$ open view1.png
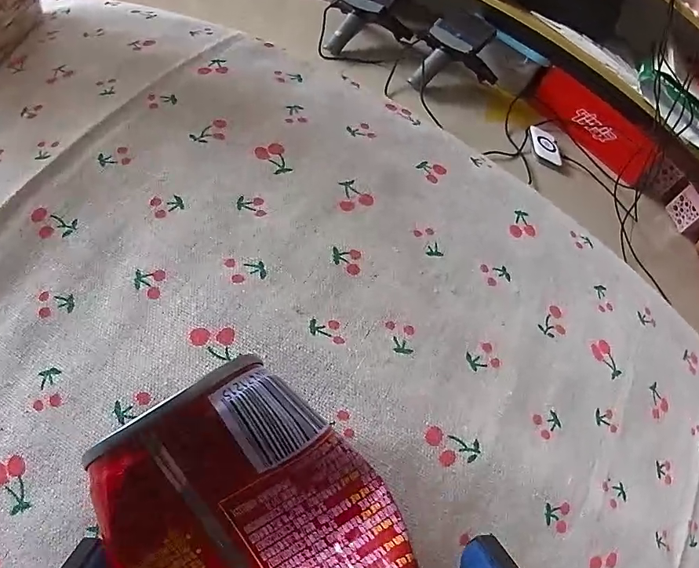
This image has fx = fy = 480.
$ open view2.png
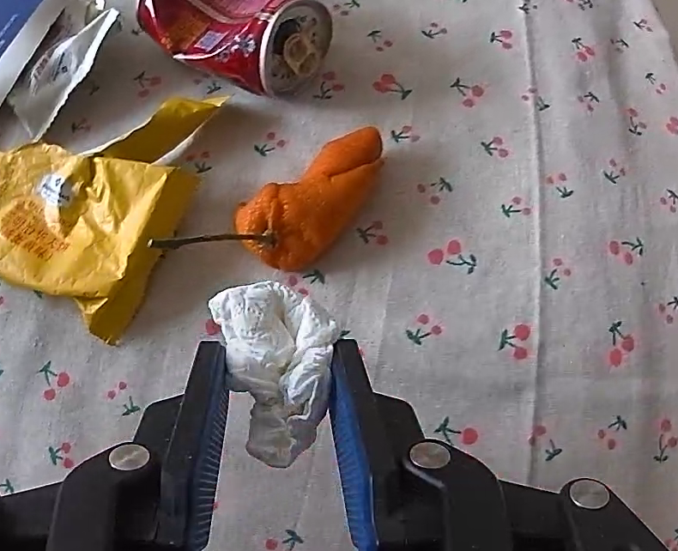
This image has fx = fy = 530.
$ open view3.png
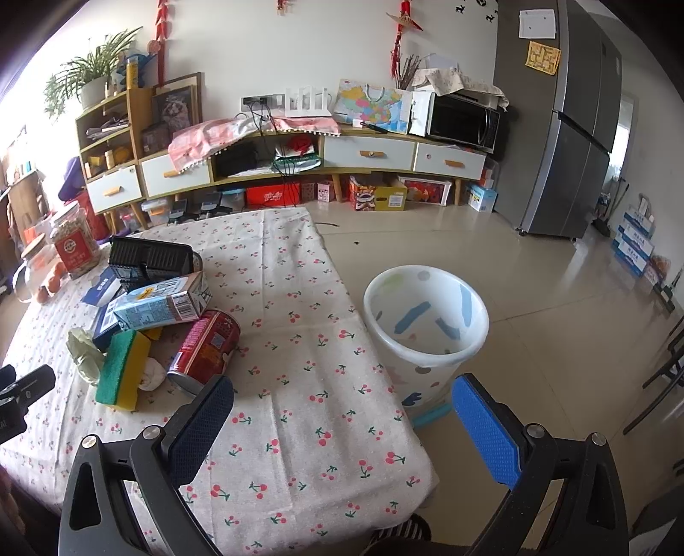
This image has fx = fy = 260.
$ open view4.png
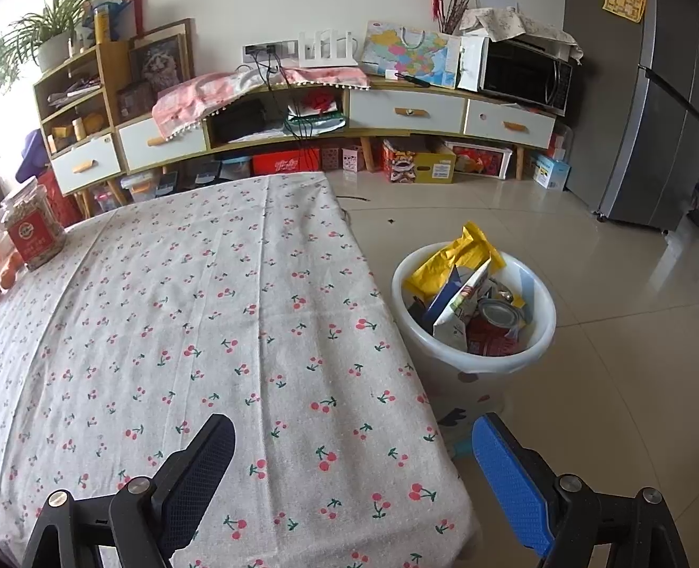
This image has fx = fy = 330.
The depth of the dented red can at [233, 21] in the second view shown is 21.5 cm.
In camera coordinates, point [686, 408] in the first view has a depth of 18.5 cm.
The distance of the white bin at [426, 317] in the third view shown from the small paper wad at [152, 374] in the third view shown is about 45.2 cm.
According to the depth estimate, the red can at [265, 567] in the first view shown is 7.9 cm from the camera.
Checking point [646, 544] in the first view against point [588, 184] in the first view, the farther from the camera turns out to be point [588, 184] in the first view.
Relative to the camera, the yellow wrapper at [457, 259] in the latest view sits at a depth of 37.4 cm.
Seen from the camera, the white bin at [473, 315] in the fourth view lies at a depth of 32.9 cm.
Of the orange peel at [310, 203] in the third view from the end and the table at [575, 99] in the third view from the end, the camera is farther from the table.
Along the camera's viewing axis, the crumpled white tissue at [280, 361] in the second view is 11.4 cm out.
